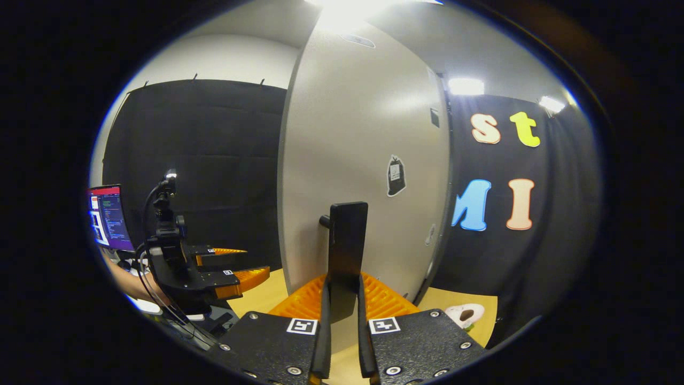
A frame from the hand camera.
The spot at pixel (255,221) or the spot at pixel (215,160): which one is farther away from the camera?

spot at pixel (255,221)

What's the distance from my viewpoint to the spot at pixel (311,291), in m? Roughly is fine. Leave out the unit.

0.11

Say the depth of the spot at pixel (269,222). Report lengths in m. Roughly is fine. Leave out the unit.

0.86

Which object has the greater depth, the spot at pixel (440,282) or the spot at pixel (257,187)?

spot at pixel (257,187)

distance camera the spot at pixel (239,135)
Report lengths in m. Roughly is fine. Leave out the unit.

0.71

